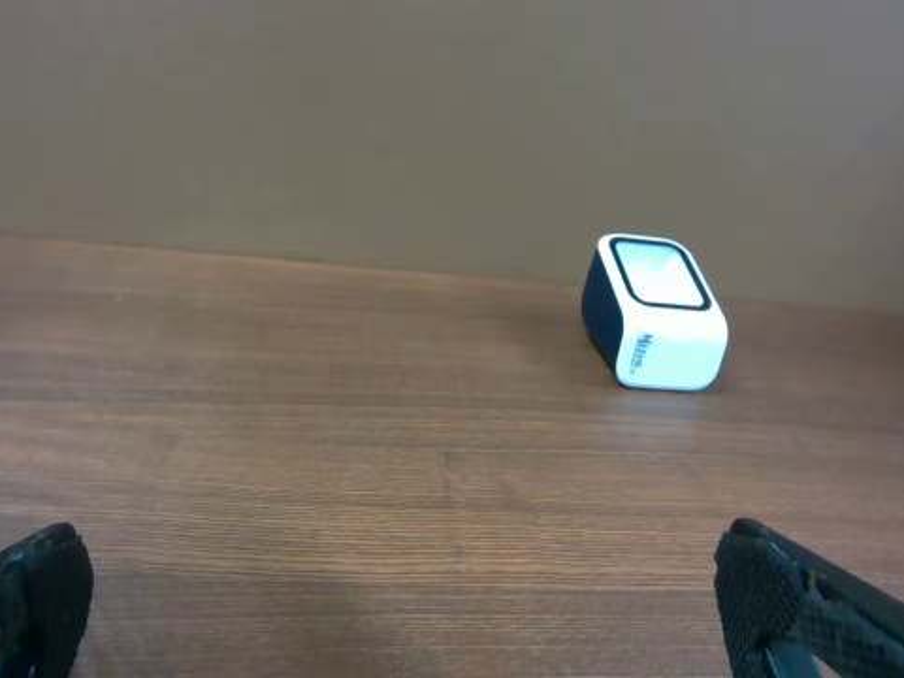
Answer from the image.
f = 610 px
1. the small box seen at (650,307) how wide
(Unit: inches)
4.3 in
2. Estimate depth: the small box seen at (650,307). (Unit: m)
0.467 m
